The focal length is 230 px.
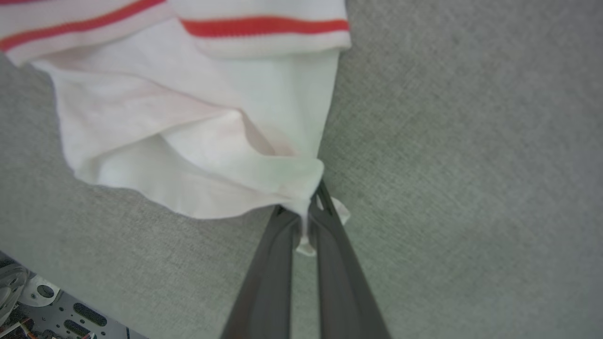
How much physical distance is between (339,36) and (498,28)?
0.236ft

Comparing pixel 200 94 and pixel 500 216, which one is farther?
pixel 500 216

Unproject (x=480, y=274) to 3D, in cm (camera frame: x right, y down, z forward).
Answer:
(10.5, 6.2, 12.9)

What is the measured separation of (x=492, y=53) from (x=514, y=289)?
14.2 centimetres

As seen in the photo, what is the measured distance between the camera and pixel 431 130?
104 millimetres

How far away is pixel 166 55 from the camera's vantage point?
0.292 ft

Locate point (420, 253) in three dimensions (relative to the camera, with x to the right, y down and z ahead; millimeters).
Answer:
(65, 46, 121)

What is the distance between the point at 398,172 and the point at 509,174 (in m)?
0.062

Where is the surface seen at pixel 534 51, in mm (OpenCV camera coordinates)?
(109, -54, 99)

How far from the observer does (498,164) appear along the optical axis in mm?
112

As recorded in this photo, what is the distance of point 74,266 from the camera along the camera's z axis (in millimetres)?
119

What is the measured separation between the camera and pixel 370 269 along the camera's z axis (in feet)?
0.397

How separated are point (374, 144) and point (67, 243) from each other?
0.166m

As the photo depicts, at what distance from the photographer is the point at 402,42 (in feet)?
0.302

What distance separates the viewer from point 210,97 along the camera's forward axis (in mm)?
94

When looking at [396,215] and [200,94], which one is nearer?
[200,94]

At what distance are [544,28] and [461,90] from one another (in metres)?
0.050

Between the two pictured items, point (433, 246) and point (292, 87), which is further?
point (433, 246)

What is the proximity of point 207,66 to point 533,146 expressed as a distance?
0.161 metres

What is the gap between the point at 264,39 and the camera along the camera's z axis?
0.086 m

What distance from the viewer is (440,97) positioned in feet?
0.328
